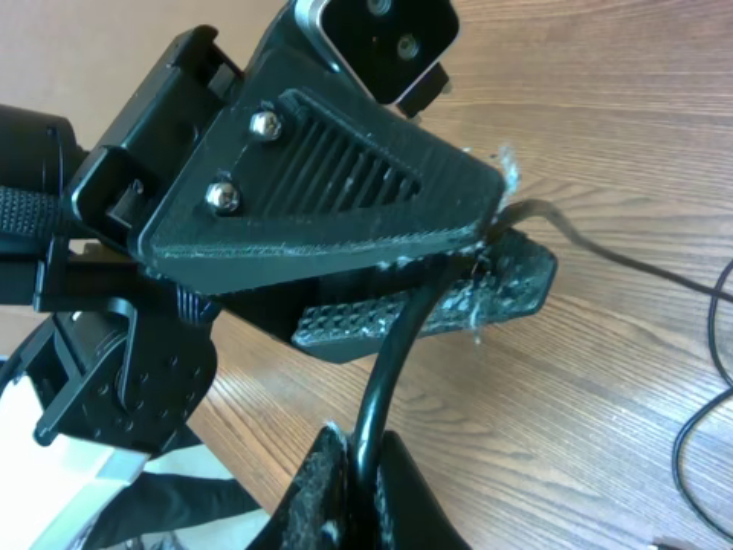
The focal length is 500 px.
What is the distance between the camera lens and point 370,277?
147 mm

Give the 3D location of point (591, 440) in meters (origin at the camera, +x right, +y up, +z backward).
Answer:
(0.213, -0.157, -0.465)

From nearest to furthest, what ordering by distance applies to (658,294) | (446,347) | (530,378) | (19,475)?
1. (19,475)
2. (658,294)
3. (530,378)
4. (446,347)

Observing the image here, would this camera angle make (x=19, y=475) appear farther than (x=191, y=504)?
No

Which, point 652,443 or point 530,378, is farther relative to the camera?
point 530,378

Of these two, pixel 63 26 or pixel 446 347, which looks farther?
pixel 63 26

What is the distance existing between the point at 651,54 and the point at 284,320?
55.8cm

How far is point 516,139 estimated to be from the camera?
60.1 centimetres

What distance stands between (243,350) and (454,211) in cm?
78.3

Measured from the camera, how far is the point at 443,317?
0.391ft

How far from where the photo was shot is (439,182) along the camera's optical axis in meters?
0.094

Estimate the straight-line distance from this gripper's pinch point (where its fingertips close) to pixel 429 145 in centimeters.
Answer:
6.1

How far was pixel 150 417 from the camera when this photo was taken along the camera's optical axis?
8.64 inches

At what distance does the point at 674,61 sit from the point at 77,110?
0.768 metres

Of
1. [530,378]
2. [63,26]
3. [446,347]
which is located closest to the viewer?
[530,378]

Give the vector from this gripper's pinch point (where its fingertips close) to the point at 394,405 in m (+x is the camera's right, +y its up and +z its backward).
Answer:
(0.035, -0.127, -0.519)

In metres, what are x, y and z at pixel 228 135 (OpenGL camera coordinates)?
(-0.033, 0.033, -0.117)

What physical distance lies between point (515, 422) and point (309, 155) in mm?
474

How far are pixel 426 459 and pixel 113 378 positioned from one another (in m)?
0.436

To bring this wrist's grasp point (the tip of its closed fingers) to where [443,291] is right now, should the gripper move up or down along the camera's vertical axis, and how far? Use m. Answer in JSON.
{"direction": "up", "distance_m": 0.031}

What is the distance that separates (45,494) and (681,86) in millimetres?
610

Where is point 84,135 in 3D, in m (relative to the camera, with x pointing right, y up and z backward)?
(-0.418, 0.207, -0.733)

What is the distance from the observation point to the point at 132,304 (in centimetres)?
19.8

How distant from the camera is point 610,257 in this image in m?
0.497

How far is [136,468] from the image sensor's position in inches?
8.94

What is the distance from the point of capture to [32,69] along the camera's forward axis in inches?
26.28

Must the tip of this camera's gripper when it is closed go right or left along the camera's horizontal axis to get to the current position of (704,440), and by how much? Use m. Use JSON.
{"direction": "right", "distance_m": 0.284}
